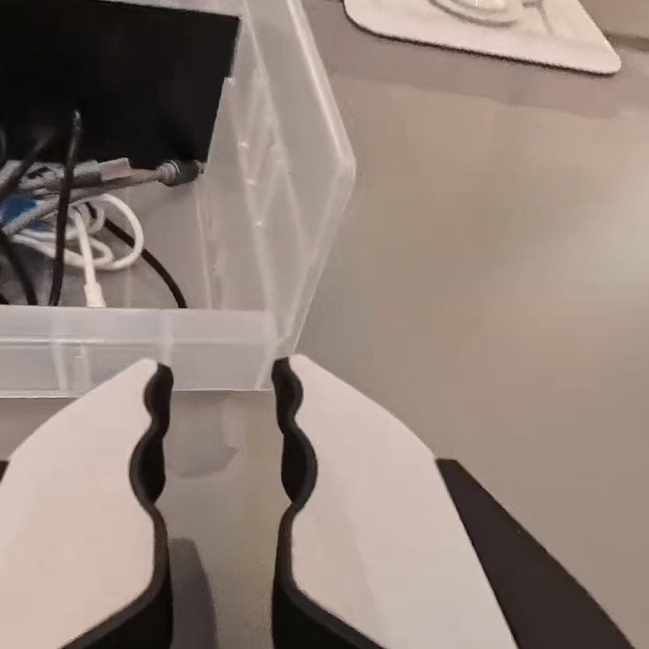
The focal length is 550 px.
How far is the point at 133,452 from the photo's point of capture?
8.7 cm

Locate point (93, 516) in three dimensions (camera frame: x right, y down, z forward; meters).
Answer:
(-0.035, 0.029, 0.074)

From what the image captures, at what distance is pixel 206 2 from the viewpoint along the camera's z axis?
1.071ft

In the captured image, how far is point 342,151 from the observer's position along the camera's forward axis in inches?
5.82

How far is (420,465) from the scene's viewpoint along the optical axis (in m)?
0.094

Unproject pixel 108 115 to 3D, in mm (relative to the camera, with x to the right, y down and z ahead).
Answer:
(-103, -93, 255)

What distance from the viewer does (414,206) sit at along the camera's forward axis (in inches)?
12.93

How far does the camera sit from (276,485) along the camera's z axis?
0.192 meters

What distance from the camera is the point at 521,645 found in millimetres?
65

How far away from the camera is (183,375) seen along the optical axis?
0.562 ft

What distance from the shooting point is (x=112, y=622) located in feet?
0.192
